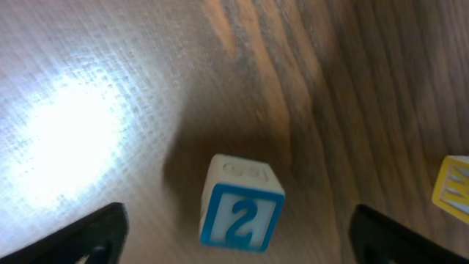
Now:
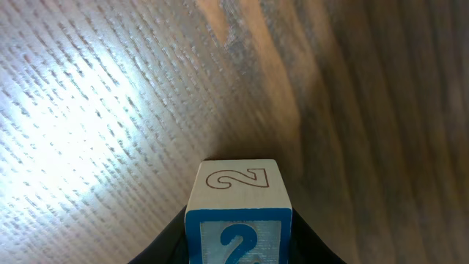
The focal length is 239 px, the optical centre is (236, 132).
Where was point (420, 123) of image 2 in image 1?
[382, 124]
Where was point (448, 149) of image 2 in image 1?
[405, 145]
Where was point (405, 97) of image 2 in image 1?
[370, 103]
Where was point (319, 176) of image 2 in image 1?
[304, 164]
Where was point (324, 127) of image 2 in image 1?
[308, 125]
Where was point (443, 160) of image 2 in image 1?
[402, 154]
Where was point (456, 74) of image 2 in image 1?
[407, 87]
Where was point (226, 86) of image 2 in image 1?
[234, 91]
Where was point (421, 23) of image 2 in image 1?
[379, 49]
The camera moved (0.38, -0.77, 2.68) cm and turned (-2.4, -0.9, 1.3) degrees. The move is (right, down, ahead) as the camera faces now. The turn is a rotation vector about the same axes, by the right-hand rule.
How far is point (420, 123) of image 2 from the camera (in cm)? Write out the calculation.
Match in image 1: (382, 124)
Lens distortion: small
Without the rotation = (382, 124) rotated by (2.4, 0.9, -1.3) degrees = (387, 110)
Disparity in x = 387 - 420 = -33 px
Pixels from centre = 387 - 236 = 151 px
Depth = (focal length * move right - pixels from centre * move ahead) / disparity = (239 * 0.38 - 151 * 2.68) / (-33) = (90.82 - 404.68) / (-33) = -313.86 / (-33) = 9.5 cm
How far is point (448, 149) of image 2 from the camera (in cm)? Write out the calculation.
Match in image 1: (405, 145)
Lens distortion: small
Without the rotation = (405, 145) rotated by (2.4, 0.9, -1.3) degrees = (411, 131)
Disparity in x = 411 - 448 = -37 px
Pixels from centre = 411 - 236 = 175 px
Depth = (focal length * move right - pixels from centre * move ahead) / disparity = (239 * 0.38 - 175 * 2.68) / (-37) = (90.82 - 469) / (-37) = -378.18 / (-37) = 10.2 cm
